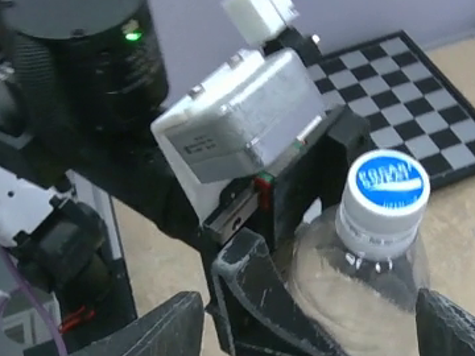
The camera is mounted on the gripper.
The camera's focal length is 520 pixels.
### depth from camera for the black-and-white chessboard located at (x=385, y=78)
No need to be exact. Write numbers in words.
seventy-eight centimetres

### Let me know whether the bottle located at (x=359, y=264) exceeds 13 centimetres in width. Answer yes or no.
no

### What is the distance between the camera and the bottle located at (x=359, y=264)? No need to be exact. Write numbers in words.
twenty-one centimetres

